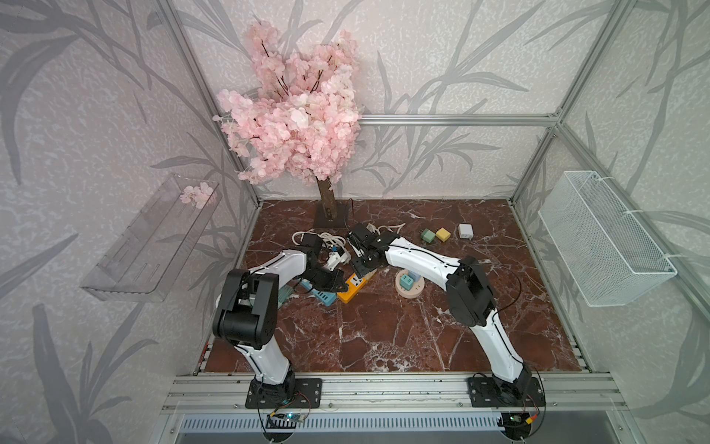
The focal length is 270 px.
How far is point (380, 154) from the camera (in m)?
1.101
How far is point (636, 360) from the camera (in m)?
0.708
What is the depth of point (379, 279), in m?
0.975
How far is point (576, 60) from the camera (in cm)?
83.4
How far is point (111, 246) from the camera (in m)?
0.583
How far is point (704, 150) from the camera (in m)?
0.565
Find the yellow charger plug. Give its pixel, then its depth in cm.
(442, 233), 109.3 cm
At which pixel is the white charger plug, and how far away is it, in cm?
(465, 231), 109.3 cm
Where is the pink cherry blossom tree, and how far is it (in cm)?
(298, 117), 59.6 cm
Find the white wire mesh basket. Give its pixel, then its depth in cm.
(612, 265), 62.9 cm
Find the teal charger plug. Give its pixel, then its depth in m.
(406, 282), 0.893 m
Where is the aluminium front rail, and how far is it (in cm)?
(564, 391), 76.5 cm
